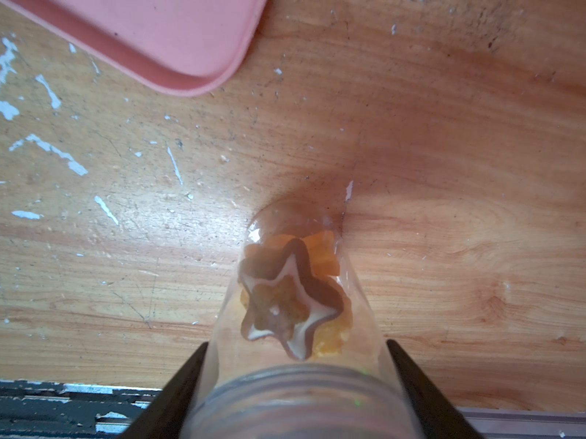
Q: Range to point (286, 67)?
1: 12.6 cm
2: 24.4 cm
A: 1
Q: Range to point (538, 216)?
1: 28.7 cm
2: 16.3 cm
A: 2
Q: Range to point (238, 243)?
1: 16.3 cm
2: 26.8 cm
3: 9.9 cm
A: 1
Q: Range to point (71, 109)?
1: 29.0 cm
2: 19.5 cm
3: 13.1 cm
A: 3
